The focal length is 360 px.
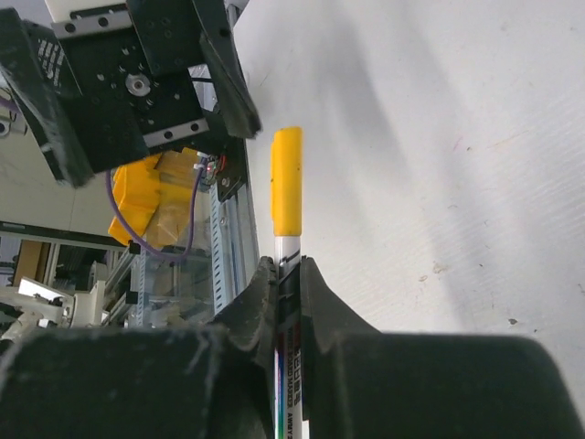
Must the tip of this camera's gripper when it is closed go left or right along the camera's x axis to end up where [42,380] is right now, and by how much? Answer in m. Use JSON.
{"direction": "left", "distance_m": 0.021}

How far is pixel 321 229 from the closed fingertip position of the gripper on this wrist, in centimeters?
19.1

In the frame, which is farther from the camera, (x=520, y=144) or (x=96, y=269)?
(x=96, y=269)

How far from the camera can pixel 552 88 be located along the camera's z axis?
200 mm

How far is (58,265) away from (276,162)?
3019 millimetres

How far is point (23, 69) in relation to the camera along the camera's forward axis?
19.3 cm

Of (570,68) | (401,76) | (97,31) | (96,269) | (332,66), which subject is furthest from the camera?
(96,269)

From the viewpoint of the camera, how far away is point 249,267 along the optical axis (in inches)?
17.10

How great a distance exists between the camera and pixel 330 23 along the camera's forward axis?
1.277 ft

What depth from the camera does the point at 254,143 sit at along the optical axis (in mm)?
482

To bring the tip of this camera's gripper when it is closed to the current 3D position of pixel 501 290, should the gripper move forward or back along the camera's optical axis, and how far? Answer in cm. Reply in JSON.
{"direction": "forward", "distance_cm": 5.2}

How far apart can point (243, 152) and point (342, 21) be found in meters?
0.21

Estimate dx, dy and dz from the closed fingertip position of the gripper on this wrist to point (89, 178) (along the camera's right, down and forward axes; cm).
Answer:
(-10.8, -4.1, 3.9)

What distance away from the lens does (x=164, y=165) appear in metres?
0.84

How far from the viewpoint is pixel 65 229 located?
7.939ft

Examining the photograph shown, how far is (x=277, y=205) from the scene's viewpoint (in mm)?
136

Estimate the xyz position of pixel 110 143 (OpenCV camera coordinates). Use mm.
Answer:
(-124, -53, 239)

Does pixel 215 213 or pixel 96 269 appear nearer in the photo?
pixel 215 213

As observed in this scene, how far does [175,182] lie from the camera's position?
2.618 feet

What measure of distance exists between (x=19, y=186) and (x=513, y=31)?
9.300 feet

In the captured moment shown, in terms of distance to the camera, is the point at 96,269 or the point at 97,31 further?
the point at 96,269

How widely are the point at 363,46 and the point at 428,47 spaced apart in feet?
0.26

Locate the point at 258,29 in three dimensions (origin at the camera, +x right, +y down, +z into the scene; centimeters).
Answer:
(-5.5, -29.4, 54.1)

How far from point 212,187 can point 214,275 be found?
147 millimetres

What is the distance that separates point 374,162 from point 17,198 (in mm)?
2717

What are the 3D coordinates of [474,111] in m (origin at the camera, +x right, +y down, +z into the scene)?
(0.120, -0.074, 0.234)

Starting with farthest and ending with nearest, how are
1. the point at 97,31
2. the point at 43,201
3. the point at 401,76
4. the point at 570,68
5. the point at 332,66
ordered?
1. the point at 43,201
2. the point at 332,66
3. the point at 401,76
4. the point at 97,31
5. the point at 570,68
